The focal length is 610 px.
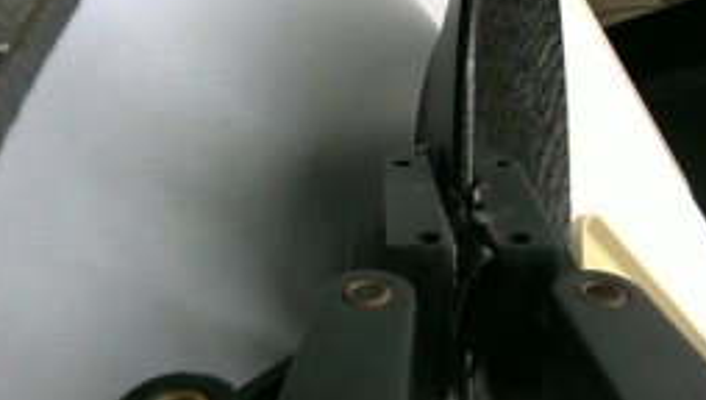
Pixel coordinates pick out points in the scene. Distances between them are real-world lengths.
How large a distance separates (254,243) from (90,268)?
1.62 inches

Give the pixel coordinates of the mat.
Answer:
[518, 31]

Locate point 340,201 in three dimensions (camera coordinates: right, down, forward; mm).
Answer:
(-3, 0, 178)

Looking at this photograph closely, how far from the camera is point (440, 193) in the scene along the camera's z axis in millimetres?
109

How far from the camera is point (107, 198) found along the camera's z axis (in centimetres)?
12.3

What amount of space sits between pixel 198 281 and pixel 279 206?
3.2cm

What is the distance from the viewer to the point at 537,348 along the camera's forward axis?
0.269ft

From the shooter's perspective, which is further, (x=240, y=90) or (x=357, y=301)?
(x=240, y=90)

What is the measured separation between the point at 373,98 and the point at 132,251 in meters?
0.104

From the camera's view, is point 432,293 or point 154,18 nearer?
point 432,293

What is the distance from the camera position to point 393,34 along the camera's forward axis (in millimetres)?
223

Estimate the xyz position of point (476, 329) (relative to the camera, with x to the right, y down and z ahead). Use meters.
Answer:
(0.018, 0.018, 0.086)

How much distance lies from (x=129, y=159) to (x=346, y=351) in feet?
0.271

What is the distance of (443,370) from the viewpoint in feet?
0.272

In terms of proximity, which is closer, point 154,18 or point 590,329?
point 590,329

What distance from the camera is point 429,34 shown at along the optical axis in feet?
0.810

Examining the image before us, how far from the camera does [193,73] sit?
0.478 ft

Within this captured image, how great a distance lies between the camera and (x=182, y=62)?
0.471 feet
